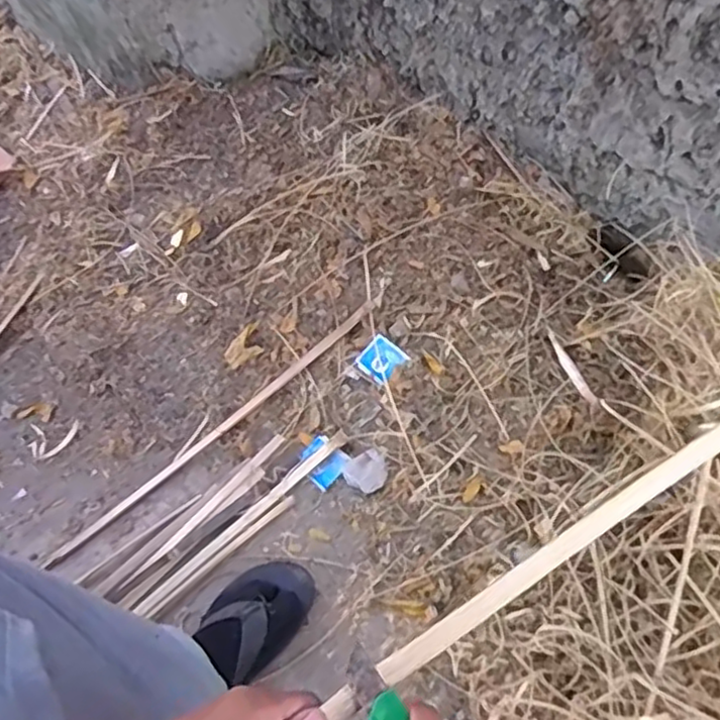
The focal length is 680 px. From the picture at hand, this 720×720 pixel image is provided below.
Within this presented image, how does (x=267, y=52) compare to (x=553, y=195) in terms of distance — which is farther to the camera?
(x=267, y=52)

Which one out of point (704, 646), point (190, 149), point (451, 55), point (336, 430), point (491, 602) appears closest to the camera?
point (491, 602)

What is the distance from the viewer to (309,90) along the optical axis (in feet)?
3.926

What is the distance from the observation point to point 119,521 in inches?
36.63

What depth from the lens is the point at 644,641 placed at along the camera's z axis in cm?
76.8

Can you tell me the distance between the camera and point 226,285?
1095 millimetres

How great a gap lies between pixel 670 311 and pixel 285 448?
20.98 inches

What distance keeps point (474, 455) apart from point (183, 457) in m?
0.408

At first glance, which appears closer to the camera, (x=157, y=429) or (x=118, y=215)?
(x=157, y=429)

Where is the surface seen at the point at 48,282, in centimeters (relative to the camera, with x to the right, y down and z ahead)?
(-52.3, -13.1, 115.1)

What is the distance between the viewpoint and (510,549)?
83.9cm

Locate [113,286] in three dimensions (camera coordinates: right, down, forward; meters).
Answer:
(-0.407, -0.122, 1.130)

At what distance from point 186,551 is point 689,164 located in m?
0.848

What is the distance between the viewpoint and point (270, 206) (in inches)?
44.87

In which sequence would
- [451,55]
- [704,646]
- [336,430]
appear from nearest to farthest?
[704,646] < [336,430] < [451,55]

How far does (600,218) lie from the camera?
1.077 m

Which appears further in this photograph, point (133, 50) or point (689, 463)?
point (133, 50)

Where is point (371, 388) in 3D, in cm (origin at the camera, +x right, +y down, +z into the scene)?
(1.6, 4.1, 99.2)

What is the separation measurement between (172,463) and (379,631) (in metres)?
0.373

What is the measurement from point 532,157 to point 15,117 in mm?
1042

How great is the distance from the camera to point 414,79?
116.8 centimetres

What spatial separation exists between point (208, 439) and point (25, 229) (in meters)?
0.564

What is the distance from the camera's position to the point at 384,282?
105.3 centimetres
